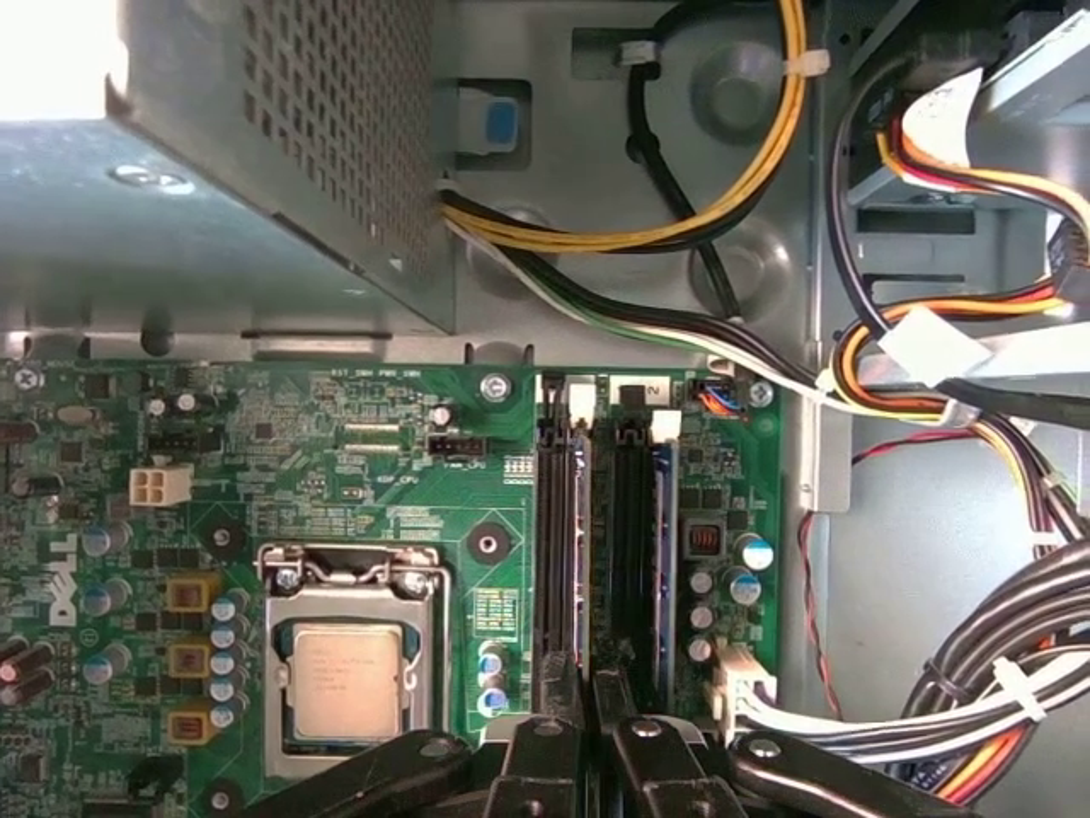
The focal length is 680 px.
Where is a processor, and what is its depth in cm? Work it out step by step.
Position in the image: (346, 655)
Edges: (344, 624), (344, 742)
Apparent size = 742 − 624 = 118 px
True size ≈ 3.3 cm
Distance = focal length × true size ÷ apparent size = 680 × 3.3 ÷ 118 = 19.0 cm
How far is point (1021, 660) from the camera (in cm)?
13.4
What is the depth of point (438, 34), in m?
0.166
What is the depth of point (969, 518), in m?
0.201
